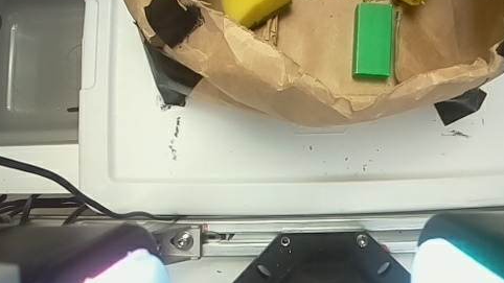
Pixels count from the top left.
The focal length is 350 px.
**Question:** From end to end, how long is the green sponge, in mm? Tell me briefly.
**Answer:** Estimated 64 mm.

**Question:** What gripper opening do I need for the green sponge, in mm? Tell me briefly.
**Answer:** roughly 33 mm

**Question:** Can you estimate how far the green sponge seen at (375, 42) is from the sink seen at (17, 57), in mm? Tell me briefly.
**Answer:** Roughly 330 mm in a straight line.

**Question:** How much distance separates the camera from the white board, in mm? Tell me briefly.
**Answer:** About 287 mm from the camera.

